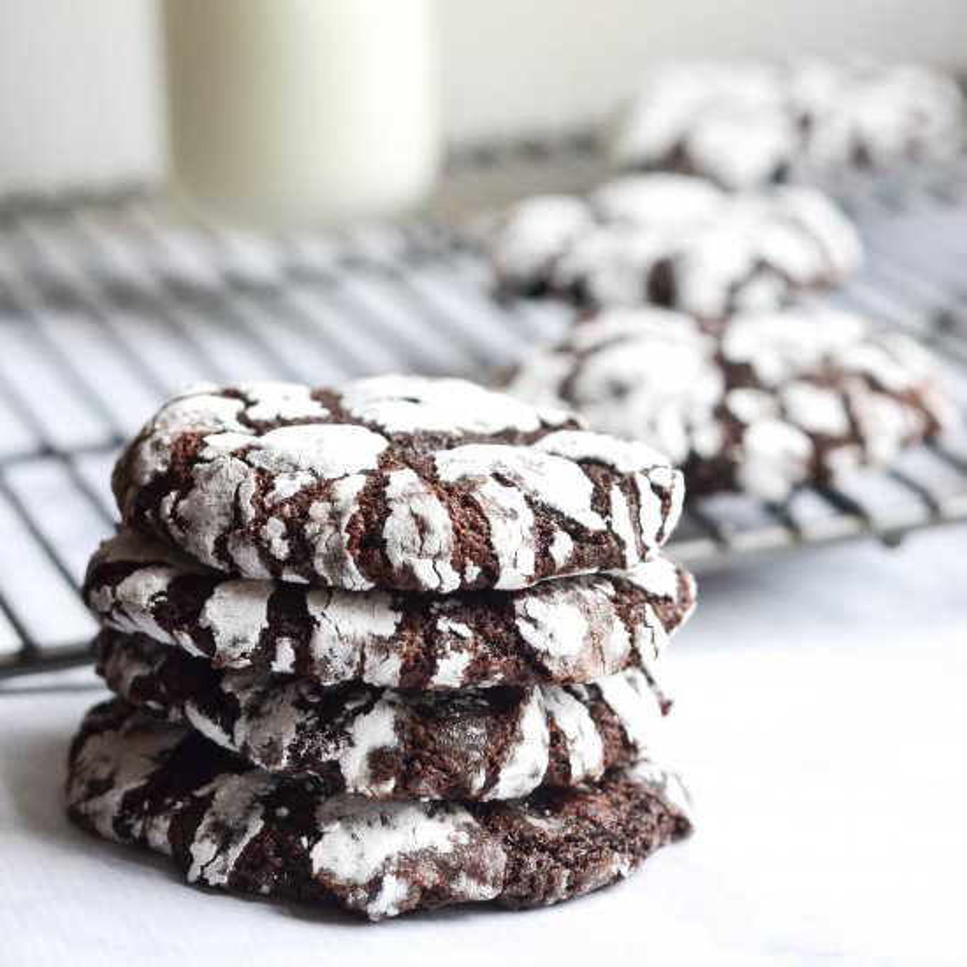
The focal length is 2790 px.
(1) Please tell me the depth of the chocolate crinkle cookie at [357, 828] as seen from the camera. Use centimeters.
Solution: About 33.8 cm from the camera.
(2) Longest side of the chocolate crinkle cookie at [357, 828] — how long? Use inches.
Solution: About 3.0 in, I think.
